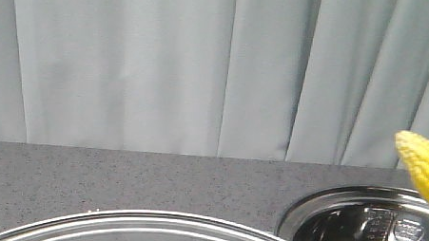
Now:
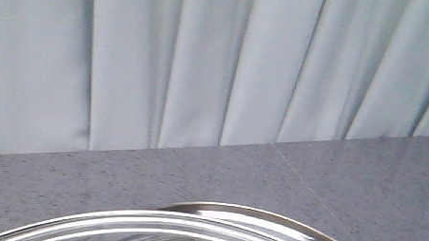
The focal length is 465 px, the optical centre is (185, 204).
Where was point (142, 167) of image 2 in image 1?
[328, 177]
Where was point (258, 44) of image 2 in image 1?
out of view
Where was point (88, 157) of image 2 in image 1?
[285, 165]
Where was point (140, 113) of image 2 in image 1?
[332, 134]
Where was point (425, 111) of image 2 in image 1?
out of view
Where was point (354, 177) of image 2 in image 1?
out of view
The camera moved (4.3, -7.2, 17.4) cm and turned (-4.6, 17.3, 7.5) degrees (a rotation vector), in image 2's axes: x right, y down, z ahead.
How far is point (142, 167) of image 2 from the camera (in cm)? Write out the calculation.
In image 1: (328, 177)
Lens distortion: small
Without the rotation = (328, 177) rotated by (4.6, -17.3, -7.5) degrees = (177, 132)
Disparity in x = 177 − 142 = 35 px
Pixels from centre = 177 − 185 = -8 px
Depth = (focal length × move right − pixels from centre × move ahead) / disparity = (465 × 4.3 − (-8) × 17.4) / 35 = (1999.5 − (-139.2)) / 35 = 2138.7 / 35 = 61.1 cm
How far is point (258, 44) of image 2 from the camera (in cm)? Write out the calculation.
In image 1: out of view, so can't triangulate
Estimated depth ≈ 59.8 cm
